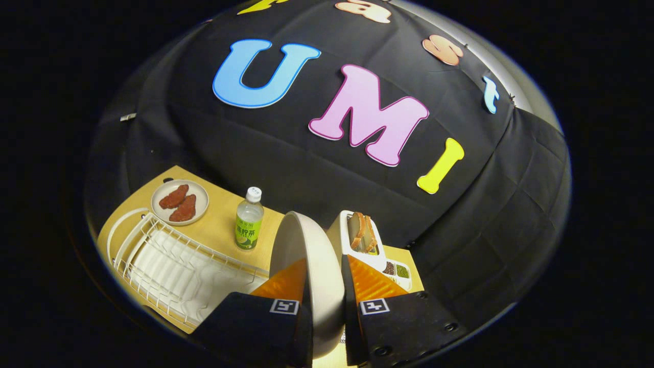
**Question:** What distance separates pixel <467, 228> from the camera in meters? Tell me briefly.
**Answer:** It's about 0.682 metres away.

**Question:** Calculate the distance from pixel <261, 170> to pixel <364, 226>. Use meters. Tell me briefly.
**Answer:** approx 0.402 metres

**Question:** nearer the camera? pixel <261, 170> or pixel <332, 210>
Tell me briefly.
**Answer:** Pixel <261, 170> sits closer.

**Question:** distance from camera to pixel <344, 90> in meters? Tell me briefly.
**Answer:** Roughly 0.422 metres.

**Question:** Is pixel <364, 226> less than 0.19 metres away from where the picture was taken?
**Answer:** nope

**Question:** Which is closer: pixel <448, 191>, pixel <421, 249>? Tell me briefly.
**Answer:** Pixel <448, 191> is in front.

